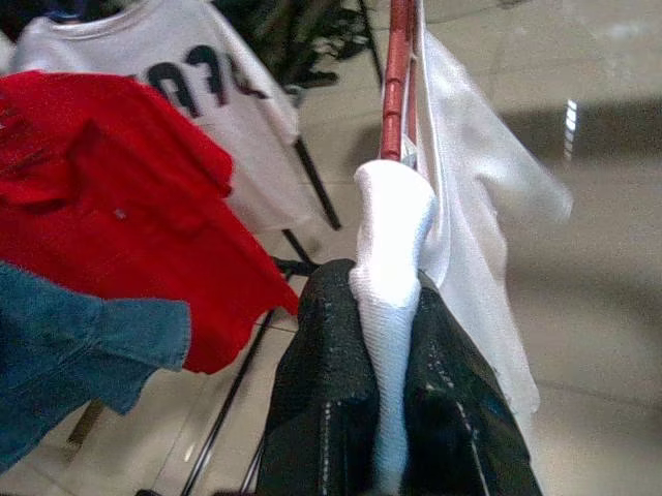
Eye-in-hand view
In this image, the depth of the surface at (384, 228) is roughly 7.5 cm.
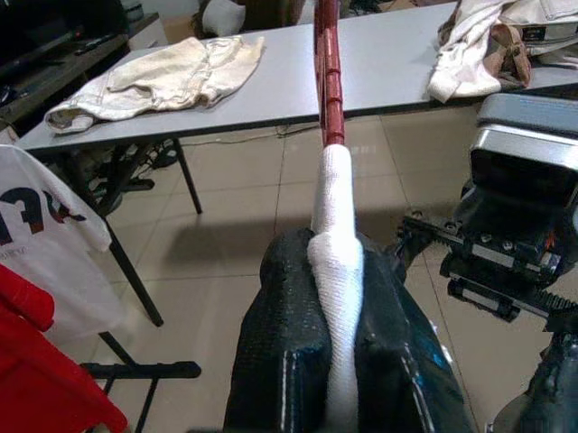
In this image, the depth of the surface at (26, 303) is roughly 57.5 cm.
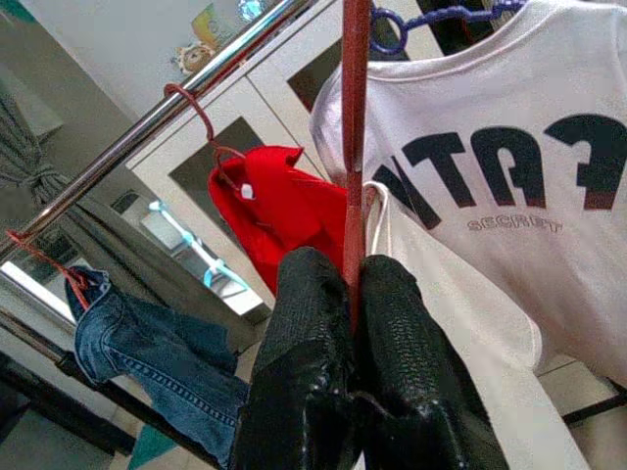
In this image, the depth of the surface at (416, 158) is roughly 42.8 cm.
